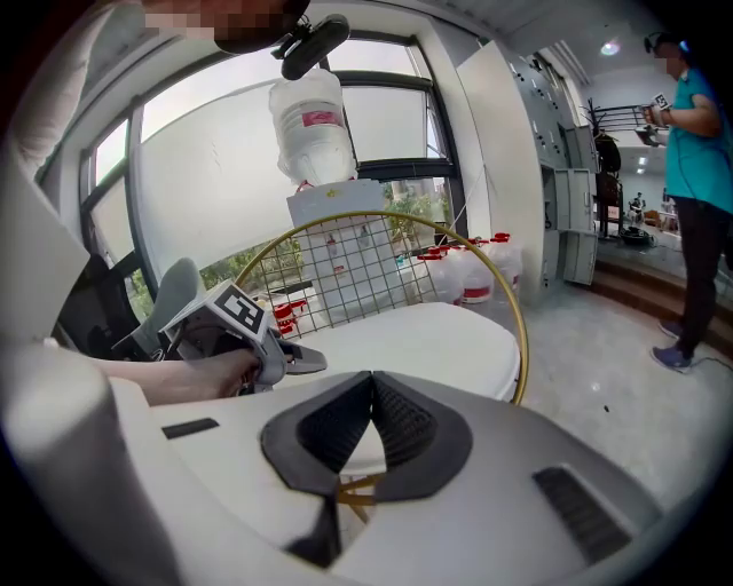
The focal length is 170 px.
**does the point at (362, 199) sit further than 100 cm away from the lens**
no

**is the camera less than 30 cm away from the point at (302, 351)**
yes

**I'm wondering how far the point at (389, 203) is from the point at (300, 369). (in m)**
About 1.371 m apart.

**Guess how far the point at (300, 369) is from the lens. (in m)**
0.201 m from the camera.

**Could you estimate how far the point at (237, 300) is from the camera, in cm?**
It's about 15.7 cm away.

